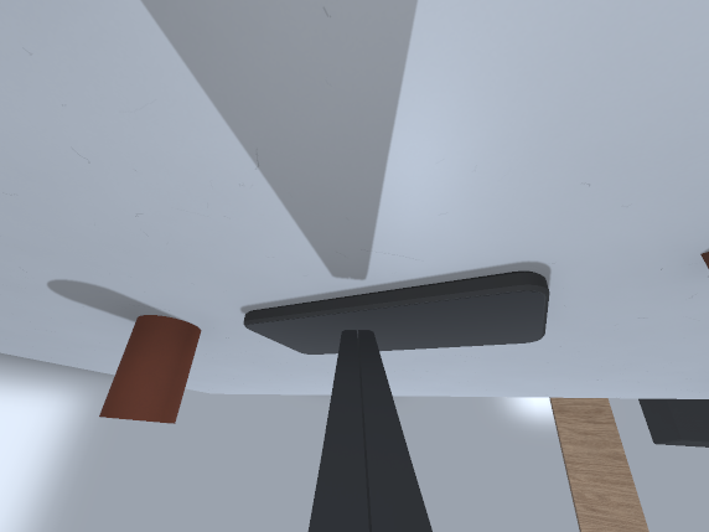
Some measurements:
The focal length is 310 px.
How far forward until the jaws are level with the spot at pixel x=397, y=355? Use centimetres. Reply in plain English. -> The gripper's remaining advance to be level with the spot at pixel x=397, y=355 is 4.8 centimetres.
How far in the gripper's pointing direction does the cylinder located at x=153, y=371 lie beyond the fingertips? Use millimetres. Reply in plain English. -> Ignoring sideways offset, the cylinder located at x=153, y=371 is ahead of the fingertips along the gripper's axis by 10 millimetres.
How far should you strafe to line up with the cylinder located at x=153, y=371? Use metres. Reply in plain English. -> Measured left/right from the fingertips, the cylinder located at x=153, y=371 sits 0.117 metres left.
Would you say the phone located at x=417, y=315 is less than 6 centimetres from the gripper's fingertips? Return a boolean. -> True
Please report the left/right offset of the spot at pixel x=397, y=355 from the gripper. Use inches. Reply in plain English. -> The left/right displacement of the spot at pixel x=397, y=355 relative to the tool tip is 1.5 inches right.
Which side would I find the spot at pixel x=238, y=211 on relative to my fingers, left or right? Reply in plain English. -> With the gripper as reference, the spot at pixel x=238, y=211 sits to the left.
